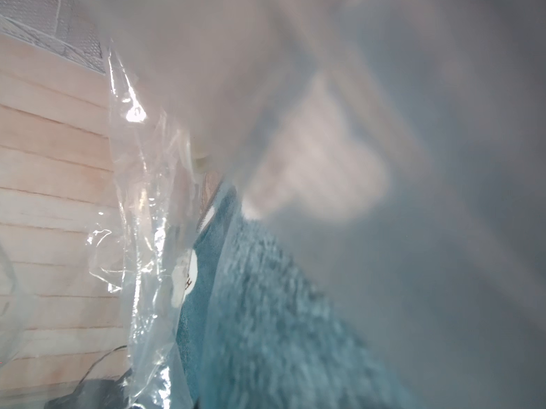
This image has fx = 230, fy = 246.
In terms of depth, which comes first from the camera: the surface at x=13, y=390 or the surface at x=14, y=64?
the surface at x=14, y=64
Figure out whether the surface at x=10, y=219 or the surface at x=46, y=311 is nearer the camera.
the surface at x=10, y=219
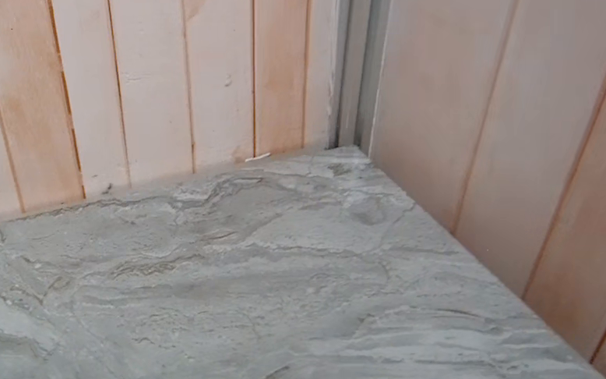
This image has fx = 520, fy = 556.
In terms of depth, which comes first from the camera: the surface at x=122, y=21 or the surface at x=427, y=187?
the surface at x=122, y=21
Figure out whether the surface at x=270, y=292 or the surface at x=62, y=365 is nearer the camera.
the surface at x=62, y=365
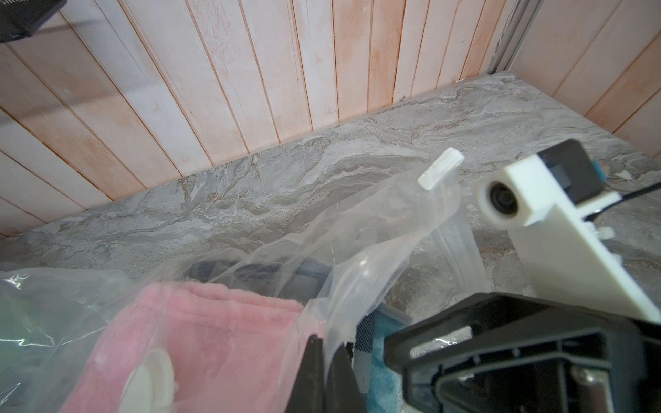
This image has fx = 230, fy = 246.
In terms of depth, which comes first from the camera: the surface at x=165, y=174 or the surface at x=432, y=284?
the surface at x=432, y=284
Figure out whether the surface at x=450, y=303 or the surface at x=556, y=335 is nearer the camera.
the surface at x=556, y=335
